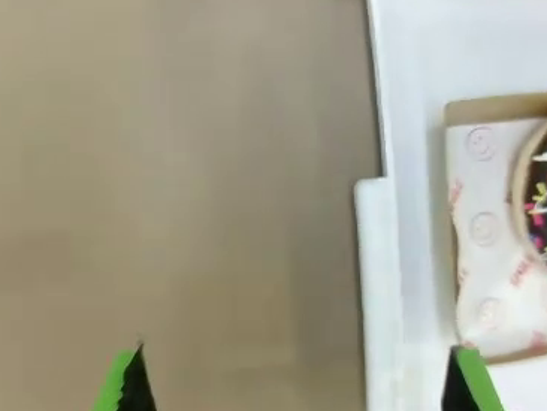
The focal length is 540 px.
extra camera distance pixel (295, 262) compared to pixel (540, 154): 39mm
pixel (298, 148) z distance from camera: 270mm
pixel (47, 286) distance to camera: 276mm
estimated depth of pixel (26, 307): 277mm
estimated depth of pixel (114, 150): 269mm
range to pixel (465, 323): 266mm
